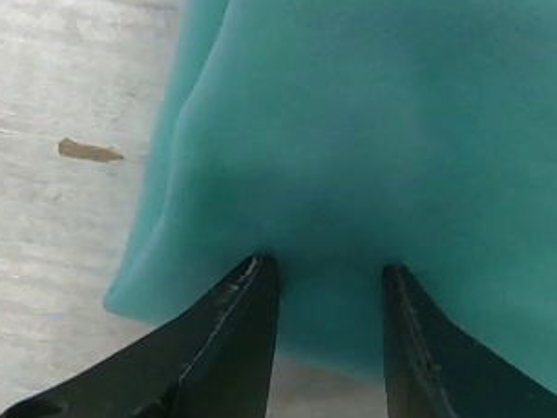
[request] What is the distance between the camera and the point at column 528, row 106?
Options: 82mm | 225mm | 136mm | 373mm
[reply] 136mm
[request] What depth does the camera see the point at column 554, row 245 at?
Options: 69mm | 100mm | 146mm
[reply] 146mm
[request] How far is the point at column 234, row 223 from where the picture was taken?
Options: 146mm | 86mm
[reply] 146mm
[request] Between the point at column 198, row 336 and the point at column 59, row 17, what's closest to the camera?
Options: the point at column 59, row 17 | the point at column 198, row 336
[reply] the point at column 198, row 336
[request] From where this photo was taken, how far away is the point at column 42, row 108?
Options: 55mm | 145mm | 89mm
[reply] 145mm
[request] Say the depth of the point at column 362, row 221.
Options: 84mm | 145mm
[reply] 145mm
